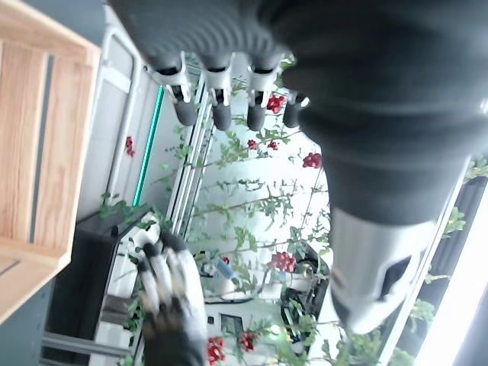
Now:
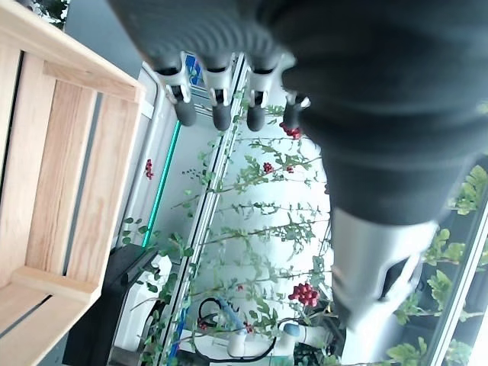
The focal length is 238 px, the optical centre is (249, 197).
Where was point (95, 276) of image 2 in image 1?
[63, 243]
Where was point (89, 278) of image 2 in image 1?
[57, 245]
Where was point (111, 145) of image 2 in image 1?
[67, 110]
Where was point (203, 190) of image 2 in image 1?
[181, 164]
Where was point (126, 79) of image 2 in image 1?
[75, 39]
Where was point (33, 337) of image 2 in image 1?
[0, 297]
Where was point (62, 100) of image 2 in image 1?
[13, 64]
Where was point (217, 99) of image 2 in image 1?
on the gripper
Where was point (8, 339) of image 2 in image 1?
out of view
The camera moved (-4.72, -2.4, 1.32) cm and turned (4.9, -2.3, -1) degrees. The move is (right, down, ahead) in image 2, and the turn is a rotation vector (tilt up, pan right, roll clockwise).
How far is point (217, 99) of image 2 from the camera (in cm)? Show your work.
Same point in image 1: it moves with the camera, so can't triangulate
Depth by eye ≈ 17.0 cm
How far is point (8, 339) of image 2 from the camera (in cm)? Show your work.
Same point in image 1: out of view, so can't triangulate
Depth by eye ≈ 29.6 cm
